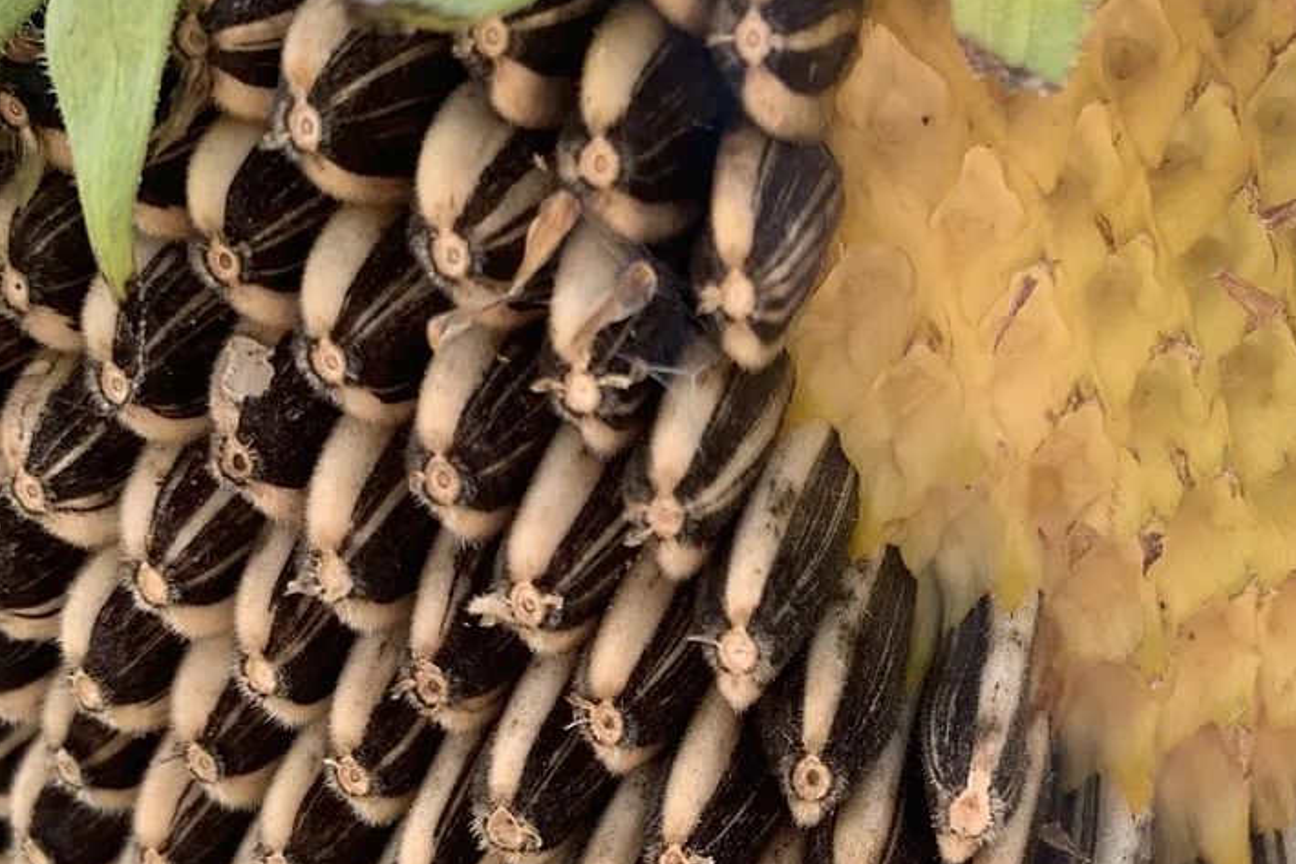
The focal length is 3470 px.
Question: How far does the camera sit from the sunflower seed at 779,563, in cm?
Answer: 14.9 cm

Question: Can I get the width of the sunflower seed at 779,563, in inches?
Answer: 0.2 in

